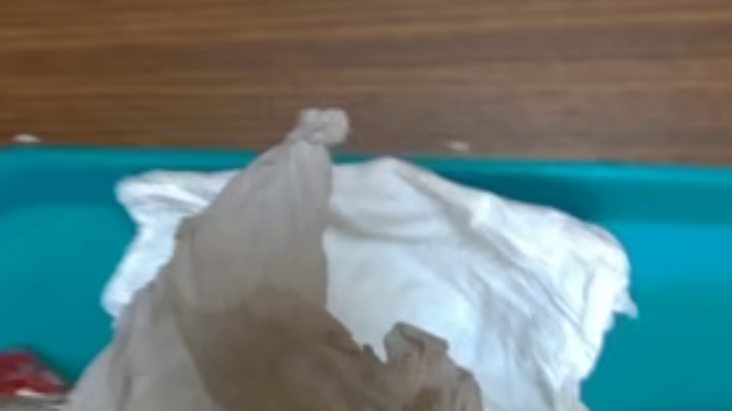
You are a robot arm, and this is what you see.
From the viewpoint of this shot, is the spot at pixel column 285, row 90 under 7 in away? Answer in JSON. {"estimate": false}
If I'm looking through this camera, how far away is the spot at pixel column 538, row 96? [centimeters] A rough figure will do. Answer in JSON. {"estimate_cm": 26}
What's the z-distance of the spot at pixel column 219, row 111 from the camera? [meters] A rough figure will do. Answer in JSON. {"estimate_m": 0.26}
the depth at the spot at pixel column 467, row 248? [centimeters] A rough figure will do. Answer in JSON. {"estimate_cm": 23}
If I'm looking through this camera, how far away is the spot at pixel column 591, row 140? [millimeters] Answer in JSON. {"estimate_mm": 255}
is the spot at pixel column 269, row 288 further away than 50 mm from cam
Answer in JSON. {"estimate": true}
